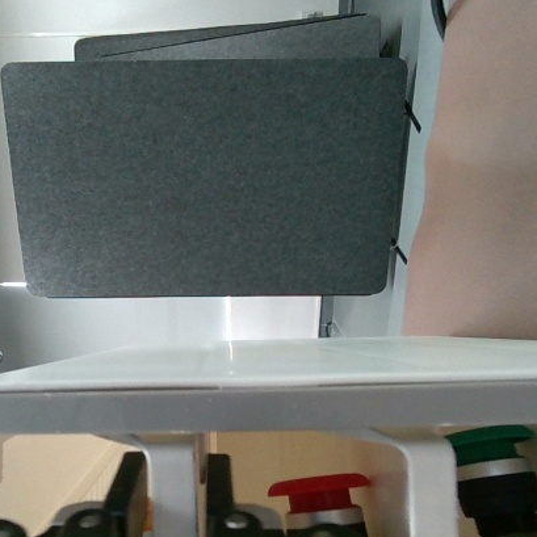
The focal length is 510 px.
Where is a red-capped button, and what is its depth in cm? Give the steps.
Position in the image: (310, 494)
Edges: (317, 477), (321, 510)
Apparent size = √((321 − 317)² + (510 − 477)²) = 33 px
True size ≈ 1.1 cm
Distance = focal length × true size / apparent size = 510 × 1.1 / 33 = 17.0 cm
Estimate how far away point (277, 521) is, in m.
0.135
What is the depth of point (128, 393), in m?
0.123
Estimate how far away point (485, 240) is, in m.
0.404
